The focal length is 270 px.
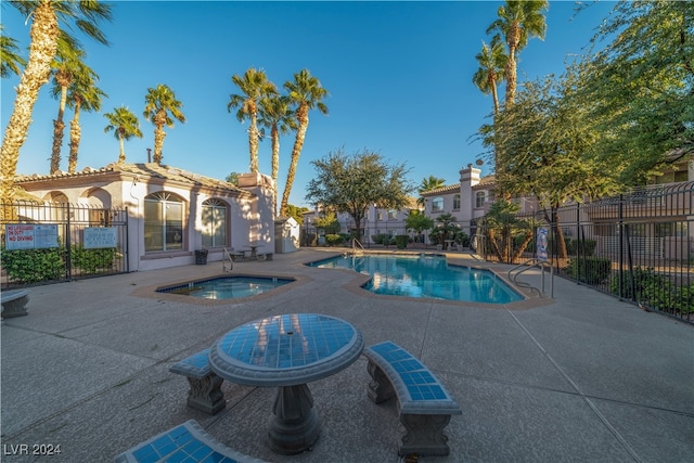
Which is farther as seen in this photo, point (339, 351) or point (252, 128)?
point (252, 128)

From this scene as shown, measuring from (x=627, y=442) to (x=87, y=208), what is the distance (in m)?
13.0

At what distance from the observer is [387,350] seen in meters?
2.57

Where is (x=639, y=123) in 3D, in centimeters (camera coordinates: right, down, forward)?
(635, -235, 586)

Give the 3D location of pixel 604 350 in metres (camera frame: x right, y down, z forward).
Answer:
(3.41, 1.58, 3.58)

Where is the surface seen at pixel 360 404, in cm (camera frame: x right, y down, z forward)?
(12, 158, 246)

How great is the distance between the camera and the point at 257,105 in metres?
19.9

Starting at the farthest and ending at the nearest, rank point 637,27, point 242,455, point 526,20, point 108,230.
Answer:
point 526,20 > point 108,230 > point 637,27 > point 242,455

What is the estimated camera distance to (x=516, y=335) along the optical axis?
4.11 m

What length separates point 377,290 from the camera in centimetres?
895

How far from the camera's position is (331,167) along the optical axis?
2136cm

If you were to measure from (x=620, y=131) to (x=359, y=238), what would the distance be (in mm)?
17240

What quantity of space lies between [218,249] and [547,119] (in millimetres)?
15536

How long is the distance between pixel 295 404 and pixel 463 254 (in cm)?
1735

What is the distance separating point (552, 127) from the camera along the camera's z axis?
9.95m

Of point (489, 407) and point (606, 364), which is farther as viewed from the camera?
point (606, 364)

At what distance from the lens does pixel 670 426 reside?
2.22 m

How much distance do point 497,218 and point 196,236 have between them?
14.3m

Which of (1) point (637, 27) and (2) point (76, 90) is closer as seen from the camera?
(1) point (637, 27)

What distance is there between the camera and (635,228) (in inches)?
257

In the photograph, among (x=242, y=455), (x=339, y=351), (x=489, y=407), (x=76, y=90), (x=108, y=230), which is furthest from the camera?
(x=76, y=90)

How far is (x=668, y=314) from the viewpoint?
4.94 meters

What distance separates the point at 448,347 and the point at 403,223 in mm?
26137
